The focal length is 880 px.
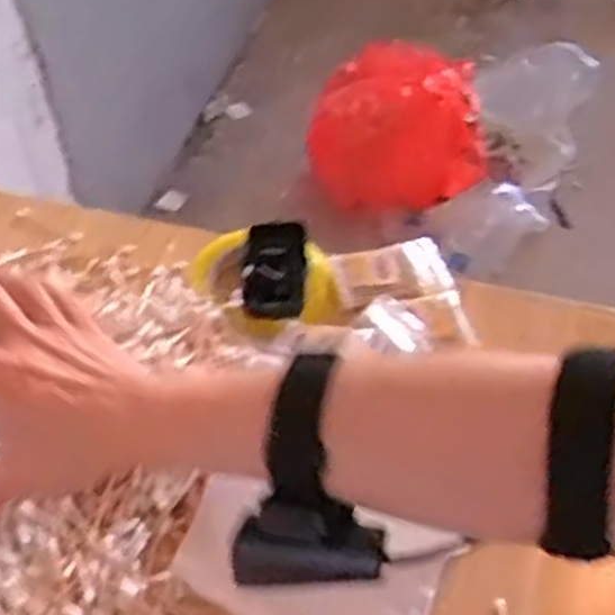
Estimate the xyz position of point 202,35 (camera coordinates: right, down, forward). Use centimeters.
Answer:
(-21.2, -55.4, 183.9)

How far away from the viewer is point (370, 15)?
187.1 cm

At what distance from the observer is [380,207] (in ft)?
4.721

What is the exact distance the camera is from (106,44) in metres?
1.766

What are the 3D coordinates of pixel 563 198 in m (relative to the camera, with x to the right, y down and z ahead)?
(0.456, -0.192, 1.553)

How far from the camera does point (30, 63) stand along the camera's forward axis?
48.14 inches

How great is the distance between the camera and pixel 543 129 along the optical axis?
1595 mm

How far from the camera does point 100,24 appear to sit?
1735mm

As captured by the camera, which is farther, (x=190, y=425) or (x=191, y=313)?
(x=191, y=313)

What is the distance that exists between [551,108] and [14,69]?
90.6 cm

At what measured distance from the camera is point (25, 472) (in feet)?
1.427

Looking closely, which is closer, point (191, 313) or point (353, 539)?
point (353, 539)

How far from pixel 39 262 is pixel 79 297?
0.206ft

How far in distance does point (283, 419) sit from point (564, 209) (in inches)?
49.96

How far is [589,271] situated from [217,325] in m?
1.110

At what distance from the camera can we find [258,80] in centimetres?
190.1

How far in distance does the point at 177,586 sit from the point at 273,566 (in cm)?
20.6

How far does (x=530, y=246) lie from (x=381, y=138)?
1.224ft

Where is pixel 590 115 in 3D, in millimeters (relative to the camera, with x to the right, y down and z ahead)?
(501, -337, 1550)

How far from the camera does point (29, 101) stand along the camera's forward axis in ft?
4.095
